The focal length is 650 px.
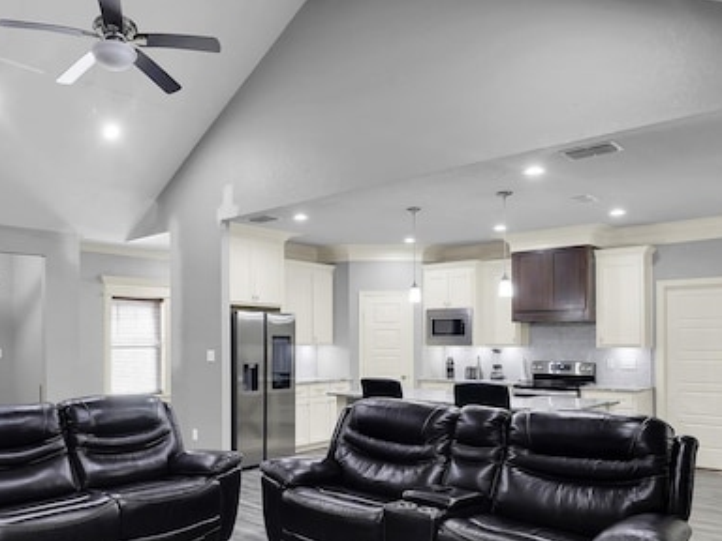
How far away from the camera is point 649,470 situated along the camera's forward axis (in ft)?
10.3

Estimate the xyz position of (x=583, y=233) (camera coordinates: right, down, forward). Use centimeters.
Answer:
(255, -40, 770)

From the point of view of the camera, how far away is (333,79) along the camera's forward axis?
225 inches

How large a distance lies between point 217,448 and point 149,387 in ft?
9.15

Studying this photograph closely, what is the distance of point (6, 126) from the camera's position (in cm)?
578

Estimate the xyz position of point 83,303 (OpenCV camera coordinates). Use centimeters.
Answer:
(-359, 43, 818)

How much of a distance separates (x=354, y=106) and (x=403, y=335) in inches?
163

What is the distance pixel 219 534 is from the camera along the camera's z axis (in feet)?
13.3

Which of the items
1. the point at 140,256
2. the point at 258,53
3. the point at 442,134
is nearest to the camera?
the point at 442,134

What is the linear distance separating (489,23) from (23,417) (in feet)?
13.2

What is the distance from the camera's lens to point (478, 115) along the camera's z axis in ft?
15.3

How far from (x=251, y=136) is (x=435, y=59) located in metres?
2.17

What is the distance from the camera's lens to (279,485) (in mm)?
3878

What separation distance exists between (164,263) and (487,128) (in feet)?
19.1

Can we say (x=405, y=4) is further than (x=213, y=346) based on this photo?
No

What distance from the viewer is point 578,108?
421 cm

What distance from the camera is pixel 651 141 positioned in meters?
4.52

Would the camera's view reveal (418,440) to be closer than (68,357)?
Yes

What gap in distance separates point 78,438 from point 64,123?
10.8 ft

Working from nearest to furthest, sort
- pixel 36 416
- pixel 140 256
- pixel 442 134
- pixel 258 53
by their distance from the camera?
pixel 36 416 → pixel 442 134 → pixel 258 53 → pixel 140 256

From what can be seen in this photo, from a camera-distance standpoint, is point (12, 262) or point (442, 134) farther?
point (12, 262)

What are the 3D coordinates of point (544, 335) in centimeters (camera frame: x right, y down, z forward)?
(232, 85, 837)

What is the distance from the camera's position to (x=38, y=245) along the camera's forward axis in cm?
722
